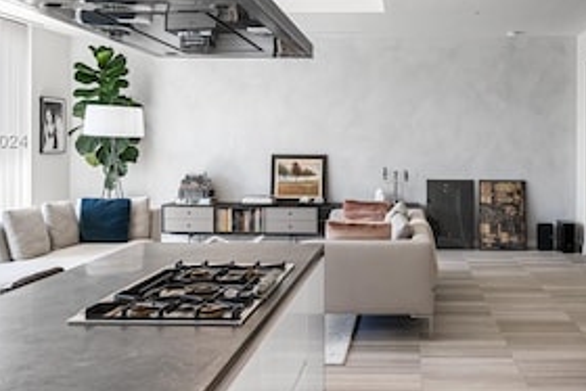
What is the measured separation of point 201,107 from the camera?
8.78 meters

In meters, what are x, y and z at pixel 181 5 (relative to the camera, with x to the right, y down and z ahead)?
(-0.30, -0.54, 1.96)

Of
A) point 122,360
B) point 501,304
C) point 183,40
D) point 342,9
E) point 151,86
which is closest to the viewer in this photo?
point 122,360

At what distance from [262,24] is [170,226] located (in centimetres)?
664

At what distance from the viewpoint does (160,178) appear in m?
8.95

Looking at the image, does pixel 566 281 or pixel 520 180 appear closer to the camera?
pixel 566 281

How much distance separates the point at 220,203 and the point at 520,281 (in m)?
3.80

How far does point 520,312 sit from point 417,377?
1658 millimetres

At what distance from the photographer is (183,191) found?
8.66 meters

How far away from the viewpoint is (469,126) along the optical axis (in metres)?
8.17

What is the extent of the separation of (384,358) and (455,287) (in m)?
2.07

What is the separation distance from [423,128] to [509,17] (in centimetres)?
206

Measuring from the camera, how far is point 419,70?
8215 millimetres

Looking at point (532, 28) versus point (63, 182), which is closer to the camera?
point (532, 28)

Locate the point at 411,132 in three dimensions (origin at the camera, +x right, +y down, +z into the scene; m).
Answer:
(1.48, -0.78, 8.30)

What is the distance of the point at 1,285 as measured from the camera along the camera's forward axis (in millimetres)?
5296

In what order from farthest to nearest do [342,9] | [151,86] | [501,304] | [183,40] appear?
[151,86]
[342,9]
[501,304]
[183,40]

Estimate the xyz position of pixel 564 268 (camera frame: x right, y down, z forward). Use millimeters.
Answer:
(2842, 781, 6816)

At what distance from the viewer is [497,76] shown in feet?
26.4

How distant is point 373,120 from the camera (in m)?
8.38

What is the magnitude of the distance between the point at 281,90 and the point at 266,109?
30 centimetres

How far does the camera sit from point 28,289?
2565mm

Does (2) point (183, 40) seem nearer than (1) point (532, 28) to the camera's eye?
Yes
